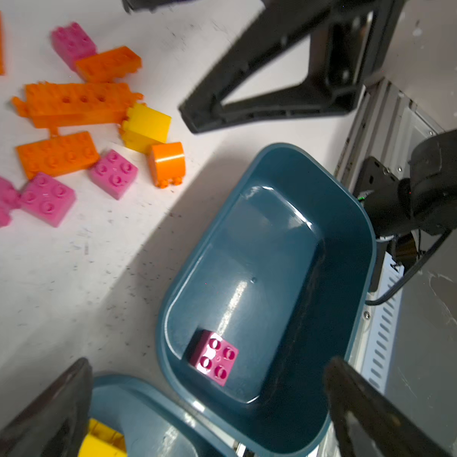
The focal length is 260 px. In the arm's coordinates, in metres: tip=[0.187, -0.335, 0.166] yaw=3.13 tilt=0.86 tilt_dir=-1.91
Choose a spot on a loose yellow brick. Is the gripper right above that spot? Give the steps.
Loose yellow brick: at (146, 126)
Where the gripper would land: (159, 348)
Error right in the image ≈ -0.017 m
Error up in the image ≈ 0.187 m
Image right, in the arm's axes = (cos(yaw), sin(yaw)) = (cos(3.13), sin(3.13)) = (-1.000, 0.012)
Image up, in the arm's axes = (-sin(yaw), cos(yaw)) = (-0.012, -1.000)
Move = error right × image right + error up × image up = -0.017 × (-1.000, 0.012) + 0.187 × (-0.012, -1.000) = (0.015, -0.187) m
New position = tip + move = (0.187, -0.335) + (0.015, -0.187) = (0.202, -0.522) m
Length of the move = √(0.015² + (-0.187)²) = 0.188 m
Lined up (within 0.02 m)? 0.188 ≥ 0.02, so no
